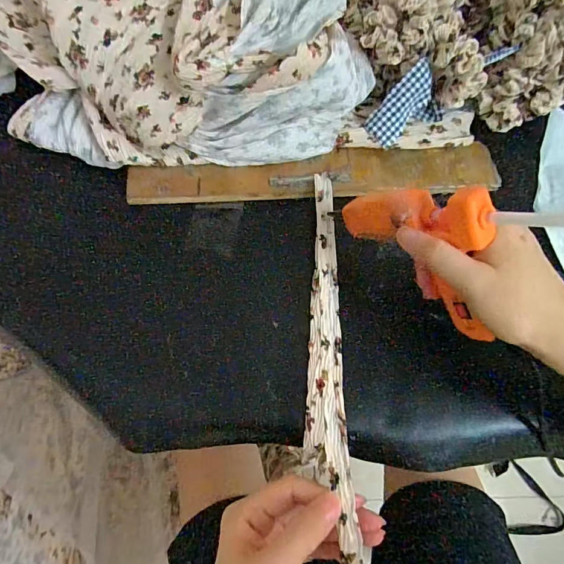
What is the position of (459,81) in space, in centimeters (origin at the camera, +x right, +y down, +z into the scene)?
(16.5, -18.7, 37.3)

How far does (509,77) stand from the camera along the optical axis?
0.417 meters

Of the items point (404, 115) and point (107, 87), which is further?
point (404, 115)

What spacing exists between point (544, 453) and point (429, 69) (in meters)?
0.350

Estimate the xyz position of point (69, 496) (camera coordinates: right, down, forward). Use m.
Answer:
(-0.306, 0.309, 0.577)

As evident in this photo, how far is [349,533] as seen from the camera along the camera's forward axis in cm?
25.4

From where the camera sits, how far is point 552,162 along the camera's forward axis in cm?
43.1

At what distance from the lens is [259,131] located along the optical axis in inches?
14.65

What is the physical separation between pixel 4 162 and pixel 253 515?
0.411 metres

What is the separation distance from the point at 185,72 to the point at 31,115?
0.611 feet

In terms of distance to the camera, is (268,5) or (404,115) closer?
(268,5)

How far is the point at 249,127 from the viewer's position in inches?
14.51

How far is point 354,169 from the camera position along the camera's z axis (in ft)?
1.307

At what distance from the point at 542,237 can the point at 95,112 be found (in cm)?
43.9

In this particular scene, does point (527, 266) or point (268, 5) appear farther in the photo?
point (268, 5)

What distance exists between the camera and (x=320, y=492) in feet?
0.856

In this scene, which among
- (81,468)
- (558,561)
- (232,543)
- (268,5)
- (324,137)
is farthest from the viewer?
(558,561)

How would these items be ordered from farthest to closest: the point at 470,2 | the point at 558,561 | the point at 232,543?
the point at 558,561 → the point at 470,2 → the point at 232,543

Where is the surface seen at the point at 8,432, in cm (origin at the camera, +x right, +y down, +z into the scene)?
(-39.9, 21.9, 58.4)

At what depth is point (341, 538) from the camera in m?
0.255

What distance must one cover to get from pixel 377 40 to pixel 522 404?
342 millimetres

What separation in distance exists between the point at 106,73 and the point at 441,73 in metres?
0.316

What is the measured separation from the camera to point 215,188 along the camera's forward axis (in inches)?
15.19
